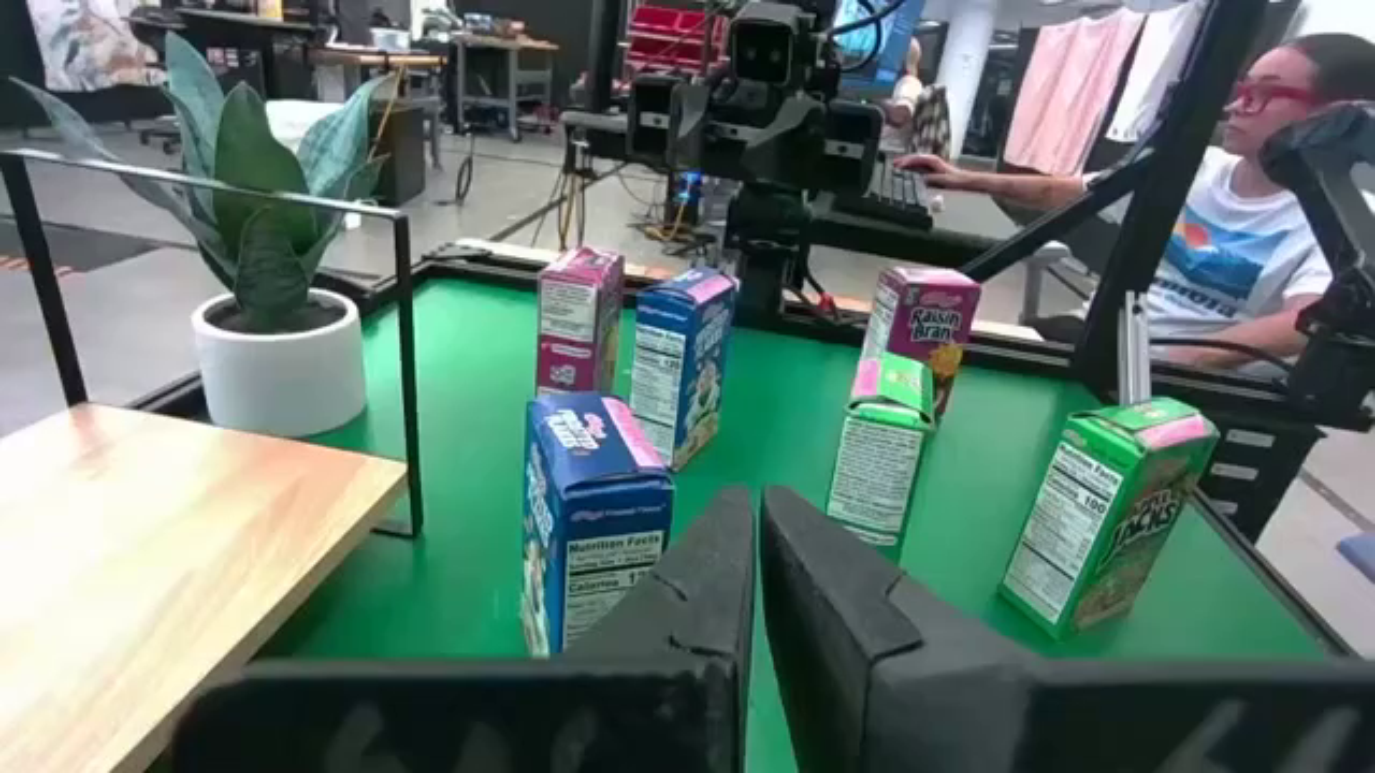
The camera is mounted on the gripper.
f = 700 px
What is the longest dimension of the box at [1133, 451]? The estimate for the length of the box at [1133, 451] is 13.8 centimetres.
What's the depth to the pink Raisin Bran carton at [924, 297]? The z-distance from the camera to the pink Raisin Bran carton at [924, 297] is 55.7 centimetres.
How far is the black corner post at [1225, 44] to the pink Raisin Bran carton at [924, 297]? The estimated distance from the pink Raisin Bran carton at [924, 297] to the black corner post at [1225, 44] is 34.9 centimetres.
